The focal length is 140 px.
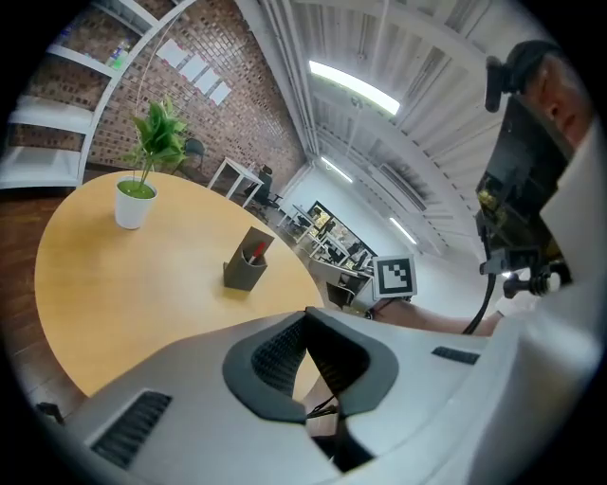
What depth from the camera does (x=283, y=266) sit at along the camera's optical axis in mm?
657

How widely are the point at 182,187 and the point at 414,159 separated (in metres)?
2.755

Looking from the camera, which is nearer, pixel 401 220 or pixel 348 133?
pixel 348 133

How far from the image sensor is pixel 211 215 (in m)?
0.546

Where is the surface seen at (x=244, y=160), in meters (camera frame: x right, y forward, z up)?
(-1.254, 2.646, 1.662)

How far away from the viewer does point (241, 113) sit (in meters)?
1.725

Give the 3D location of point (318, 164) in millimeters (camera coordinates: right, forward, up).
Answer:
(487, 4620, 2626)

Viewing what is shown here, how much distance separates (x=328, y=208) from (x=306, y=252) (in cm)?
185.2

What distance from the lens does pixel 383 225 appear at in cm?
439.0

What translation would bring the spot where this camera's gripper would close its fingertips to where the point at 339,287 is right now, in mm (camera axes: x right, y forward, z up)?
(55, 136, -33)

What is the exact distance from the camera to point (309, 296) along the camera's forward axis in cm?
61.0

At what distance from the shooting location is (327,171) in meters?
4.705

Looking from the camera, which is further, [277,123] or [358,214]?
[358,214]

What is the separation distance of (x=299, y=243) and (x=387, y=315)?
376.0cm

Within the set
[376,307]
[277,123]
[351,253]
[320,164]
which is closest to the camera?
[376,307]

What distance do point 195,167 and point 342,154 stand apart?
3253 mm

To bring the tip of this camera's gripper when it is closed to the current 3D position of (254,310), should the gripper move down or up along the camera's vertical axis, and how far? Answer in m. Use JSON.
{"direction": "down", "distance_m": 0.135}

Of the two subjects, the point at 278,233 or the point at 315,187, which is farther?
the point at 315,187

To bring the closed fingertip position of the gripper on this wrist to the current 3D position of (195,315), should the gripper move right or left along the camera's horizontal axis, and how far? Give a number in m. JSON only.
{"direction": "left", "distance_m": 0.222}

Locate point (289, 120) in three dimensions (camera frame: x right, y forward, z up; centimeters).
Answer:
(-33.4, 274.3, 276.4)

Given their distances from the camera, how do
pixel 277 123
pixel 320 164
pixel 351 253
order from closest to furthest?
pixel 277 123
pixel 351 253
pixel 320 164

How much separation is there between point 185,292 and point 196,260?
0.349 ft

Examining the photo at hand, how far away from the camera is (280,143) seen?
3159 mm

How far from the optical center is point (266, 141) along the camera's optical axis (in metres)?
2.747

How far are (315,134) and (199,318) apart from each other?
4088 millimetres

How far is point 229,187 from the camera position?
2.844 metres

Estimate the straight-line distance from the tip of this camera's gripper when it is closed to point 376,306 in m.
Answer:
0.162
